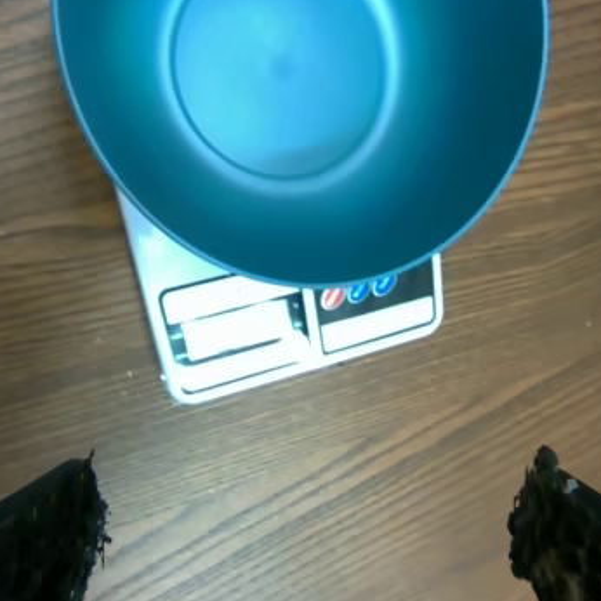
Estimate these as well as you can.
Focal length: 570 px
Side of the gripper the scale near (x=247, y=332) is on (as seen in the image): left
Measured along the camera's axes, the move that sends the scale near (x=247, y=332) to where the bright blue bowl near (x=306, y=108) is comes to 3.0 centimetres right, 10.1 centimetres up and 2.8 centimetres back.
